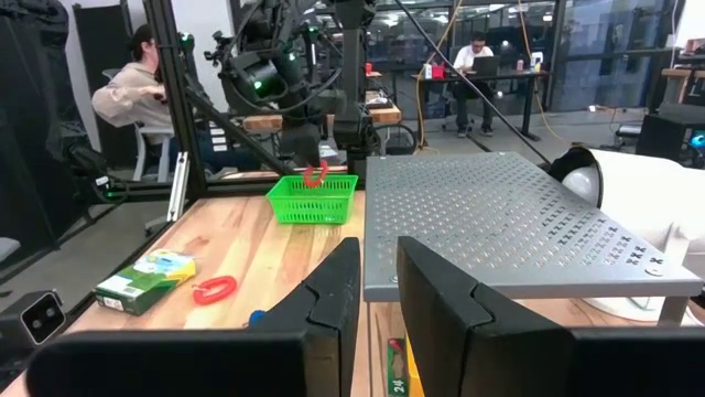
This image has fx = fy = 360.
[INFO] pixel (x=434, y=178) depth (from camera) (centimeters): 43
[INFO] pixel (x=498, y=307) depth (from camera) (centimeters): 7
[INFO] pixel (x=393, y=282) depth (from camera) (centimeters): 24
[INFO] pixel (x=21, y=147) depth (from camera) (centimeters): 237
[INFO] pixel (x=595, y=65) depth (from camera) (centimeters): 413
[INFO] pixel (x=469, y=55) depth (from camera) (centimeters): 350
